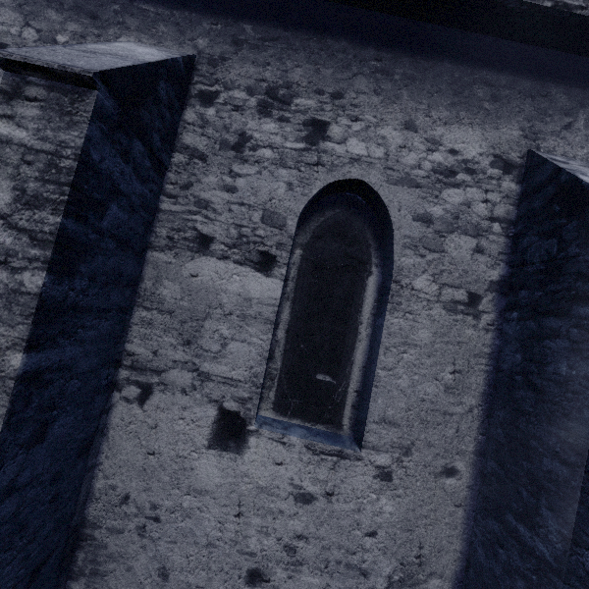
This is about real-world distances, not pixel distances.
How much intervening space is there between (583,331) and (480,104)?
8.22 ft

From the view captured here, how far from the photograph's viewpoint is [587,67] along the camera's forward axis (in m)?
3.42

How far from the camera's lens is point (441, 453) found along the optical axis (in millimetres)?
3090

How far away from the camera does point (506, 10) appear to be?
3.06 m

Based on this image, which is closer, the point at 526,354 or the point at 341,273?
the point at 526,354

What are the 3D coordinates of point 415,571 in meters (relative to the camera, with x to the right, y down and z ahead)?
(1.16, 2.66, 3.00)

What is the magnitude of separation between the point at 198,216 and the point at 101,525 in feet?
10.3

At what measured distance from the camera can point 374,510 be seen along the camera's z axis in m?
3.03

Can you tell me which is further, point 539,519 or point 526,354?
point 526,354

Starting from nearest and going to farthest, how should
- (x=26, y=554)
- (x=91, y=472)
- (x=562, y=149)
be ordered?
(x=26, y=554), (x=91, y=472), (x=562, y=149)

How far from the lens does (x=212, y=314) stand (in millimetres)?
3134

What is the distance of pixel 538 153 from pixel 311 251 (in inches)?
96.2

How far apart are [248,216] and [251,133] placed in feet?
2.90

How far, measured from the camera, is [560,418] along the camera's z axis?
2.36 metres

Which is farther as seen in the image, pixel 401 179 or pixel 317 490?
pixel 401 179

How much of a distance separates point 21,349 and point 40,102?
160 cm

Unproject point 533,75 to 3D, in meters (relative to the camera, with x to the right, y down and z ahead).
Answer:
(2.54, -2.34, 3.40)

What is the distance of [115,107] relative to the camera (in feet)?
7.40

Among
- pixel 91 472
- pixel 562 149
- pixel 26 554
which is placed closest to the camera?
pixel 26 554

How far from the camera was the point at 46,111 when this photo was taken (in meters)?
2.04

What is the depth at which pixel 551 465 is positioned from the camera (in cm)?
236

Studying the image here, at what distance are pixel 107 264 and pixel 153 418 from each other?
155 cm

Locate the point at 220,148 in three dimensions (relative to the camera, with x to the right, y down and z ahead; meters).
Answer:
(-0.77, -1.51, 3.26)
